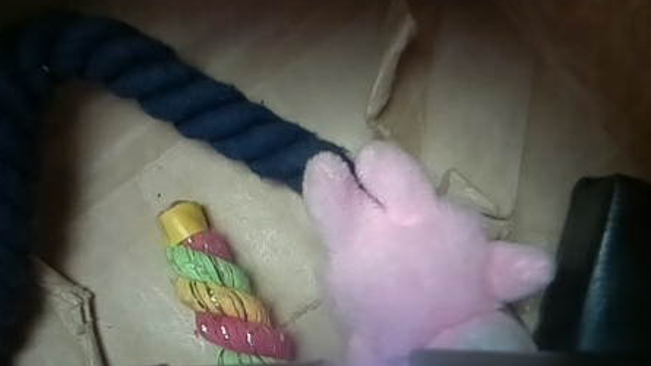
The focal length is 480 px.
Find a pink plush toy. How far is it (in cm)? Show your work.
Pixel: (417, 278)
Endpoints: (328, 295), (542, 251)
Size in pixels = √((542 - 328)² + (295 - 251)²) = 218 px
Real size ≈ 5.1 cm
Depth = focal length · real size / size in pixels = 480 · 5.1 / 218 = 11.2 cm
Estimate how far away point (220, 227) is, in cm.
14.3
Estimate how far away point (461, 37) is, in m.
0.135
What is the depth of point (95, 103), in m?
0.146
